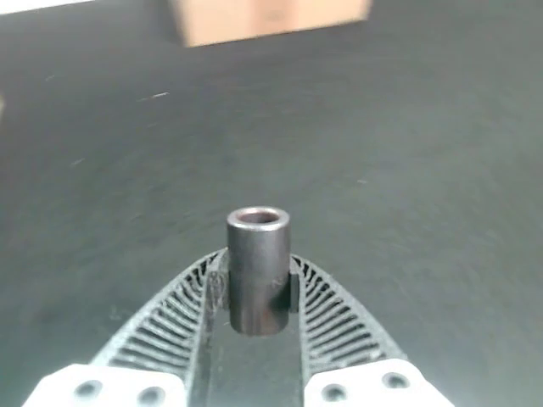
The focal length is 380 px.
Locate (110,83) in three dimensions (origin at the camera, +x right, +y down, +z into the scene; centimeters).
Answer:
(-15.2, -10.8, 34.4)

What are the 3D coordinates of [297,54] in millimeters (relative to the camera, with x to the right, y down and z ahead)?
(16, -147, 379)

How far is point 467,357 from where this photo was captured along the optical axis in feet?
0.74

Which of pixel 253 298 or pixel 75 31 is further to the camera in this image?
pixel 75 31

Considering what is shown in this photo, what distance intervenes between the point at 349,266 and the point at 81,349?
0.551 feet

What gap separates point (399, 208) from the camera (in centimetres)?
28.2

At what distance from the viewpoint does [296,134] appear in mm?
319

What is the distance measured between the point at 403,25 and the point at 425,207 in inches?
9.34

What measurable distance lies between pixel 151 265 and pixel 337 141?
0.570ft

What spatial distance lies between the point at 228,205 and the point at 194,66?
16.3 cm

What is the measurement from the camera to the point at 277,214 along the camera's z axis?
0.12 m

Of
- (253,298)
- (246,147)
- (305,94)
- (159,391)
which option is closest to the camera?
(159,391)

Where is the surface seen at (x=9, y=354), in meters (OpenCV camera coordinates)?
(-0.152, 0.084, 0.214)

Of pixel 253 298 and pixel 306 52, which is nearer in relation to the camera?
pixel 253 298

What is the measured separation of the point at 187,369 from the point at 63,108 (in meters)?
0.31

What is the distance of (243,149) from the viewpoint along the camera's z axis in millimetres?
307

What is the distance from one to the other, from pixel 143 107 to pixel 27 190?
111mm

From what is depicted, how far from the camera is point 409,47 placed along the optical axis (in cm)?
39.4

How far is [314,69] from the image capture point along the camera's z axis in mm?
367

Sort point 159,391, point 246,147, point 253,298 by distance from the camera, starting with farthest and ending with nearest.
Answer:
point 246,147 → point 253,298 → point 159,391

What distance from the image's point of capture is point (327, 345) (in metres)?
0.09

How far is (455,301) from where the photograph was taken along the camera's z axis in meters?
0.24

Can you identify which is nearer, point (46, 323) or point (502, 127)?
point (46, 323)
